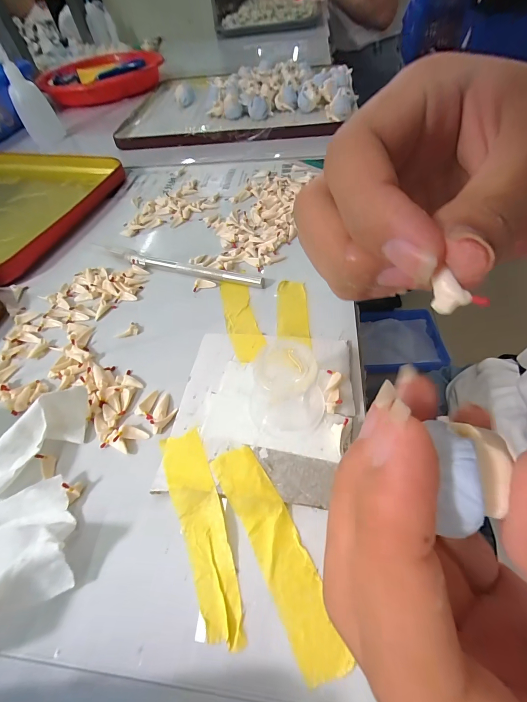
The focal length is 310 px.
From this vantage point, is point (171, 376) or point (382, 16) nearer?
point (171, 376)

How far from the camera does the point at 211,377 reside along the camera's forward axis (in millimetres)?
174

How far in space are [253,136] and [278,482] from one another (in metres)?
0.38

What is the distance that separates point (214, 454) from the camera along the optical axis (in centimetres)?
14.7

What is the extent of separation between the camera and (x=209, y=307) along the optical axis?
21.3 cm

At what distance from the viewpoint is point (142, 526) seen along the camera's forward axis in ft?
0.45

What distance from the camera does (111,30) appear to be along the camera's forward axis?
74.4 centimetres

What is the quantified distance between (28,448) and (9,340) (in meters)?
0.09

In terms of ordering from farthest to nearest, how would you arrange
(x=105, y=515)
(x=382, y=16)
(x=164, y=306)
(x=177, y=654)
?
(x=382, y=16)
(x=164, y=306)
(x=105, y=515)
(x=177, y=654)

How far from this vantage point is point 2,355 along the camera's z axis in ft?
0.65

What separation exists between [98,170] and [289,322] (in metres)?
0.32

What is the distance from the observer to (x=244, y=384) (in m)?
0.17

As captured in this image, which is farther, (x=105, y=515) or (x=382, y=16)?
(x=382, y=16)

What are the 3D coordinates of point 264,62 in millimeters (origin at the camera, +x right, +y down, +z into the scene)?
(2, -755, 800)

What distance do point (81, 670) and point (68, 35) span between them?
1.46 meters

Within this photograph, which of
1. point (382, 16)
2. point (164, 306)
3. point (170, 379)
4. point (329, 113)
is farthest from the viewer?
point (382, 16)

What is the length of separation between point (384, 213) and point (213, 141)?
1.235 feet

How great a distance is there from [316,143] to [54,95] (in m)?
0.46

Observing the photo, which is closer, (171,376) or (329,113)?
(171,376)

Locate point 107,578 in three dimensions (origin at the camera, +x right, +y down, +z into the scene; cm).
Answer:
(-6.5, 9.5, 12.7)

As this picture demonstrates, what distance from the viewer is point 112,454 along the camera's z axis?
6.17 inches

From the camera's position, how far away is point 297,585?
0.12m

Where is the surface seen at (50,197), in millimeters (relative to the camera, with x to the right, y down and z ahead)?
(-251, -181, 362)
